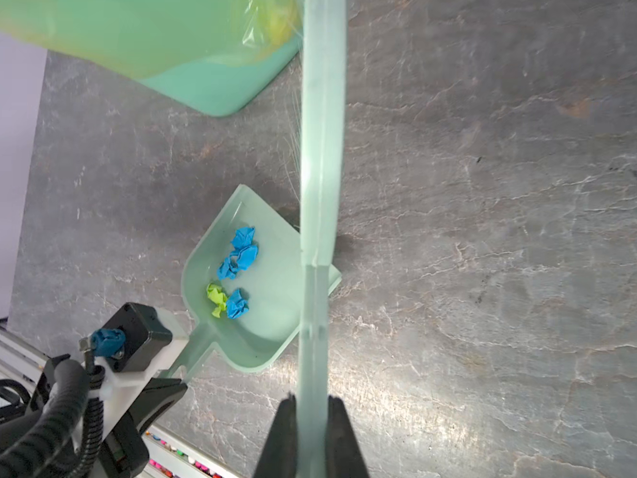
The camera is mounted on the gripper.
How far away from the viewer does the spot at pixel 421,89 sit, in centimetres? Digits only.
31.0
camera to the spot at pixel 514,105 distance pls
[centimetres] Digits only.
28.1
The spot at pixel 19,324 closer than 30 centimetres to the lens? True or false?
False
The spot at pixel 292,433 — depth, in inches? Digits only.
3.1
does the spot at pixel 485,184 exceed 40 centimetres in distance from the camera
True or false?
False
